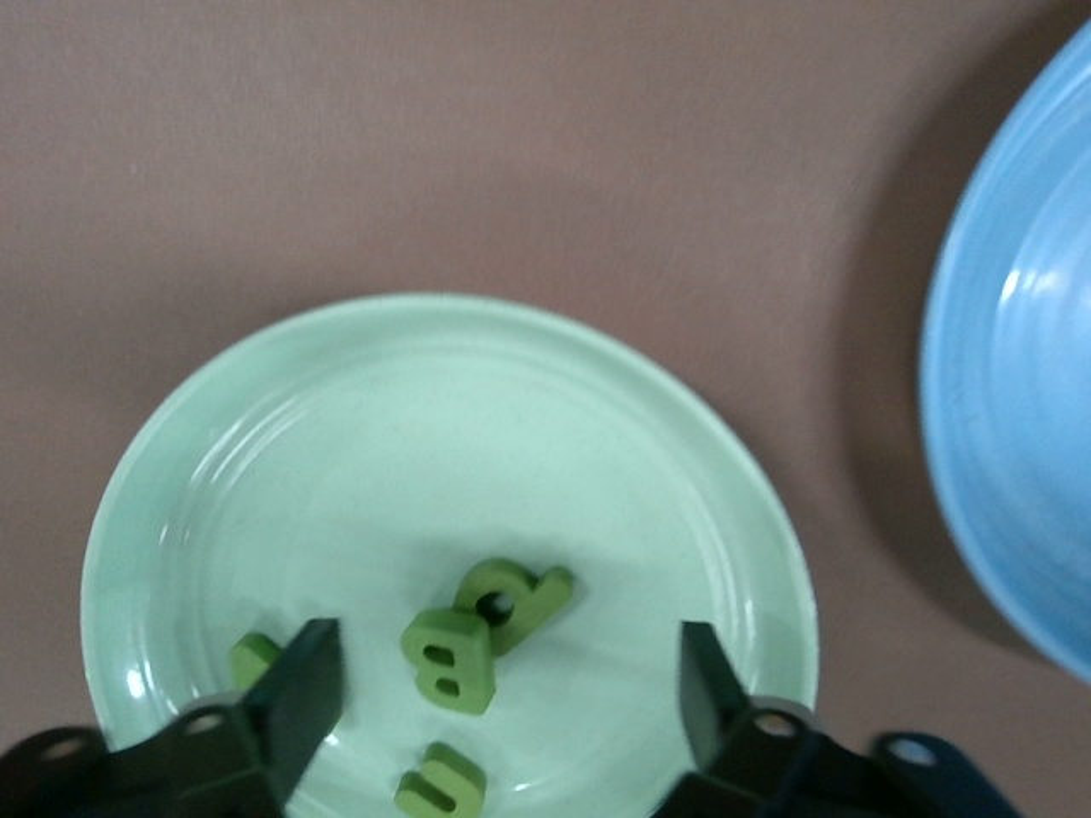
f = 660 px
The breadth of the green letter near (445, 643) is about 2.4 centimetres.
